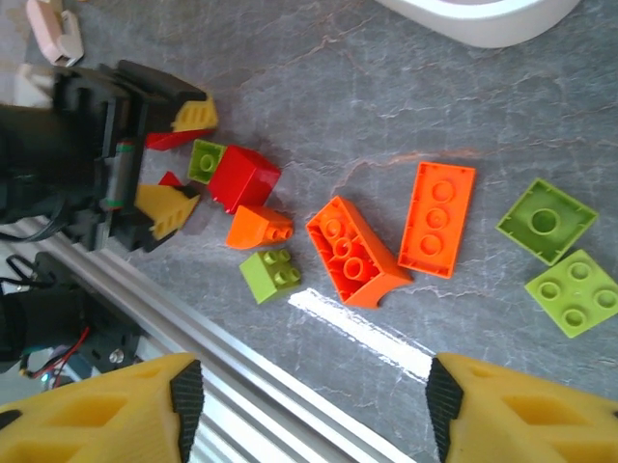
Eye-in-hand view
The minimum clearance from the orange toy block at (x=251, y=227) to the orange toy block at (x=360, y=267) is 18 millimeters.
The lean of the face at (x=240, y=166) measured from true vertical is 89 deg.
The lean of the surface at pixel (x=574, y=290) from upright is 87 deg.
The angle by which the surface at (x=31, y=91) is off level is 47 deg.
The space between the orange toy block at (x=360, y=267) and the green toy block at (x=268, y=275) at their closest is 27 millimeters.
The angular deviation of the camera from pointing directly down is 30 deg.
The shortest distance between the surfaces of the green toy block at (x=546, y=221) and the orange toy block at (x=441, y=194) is 19 millimeters.
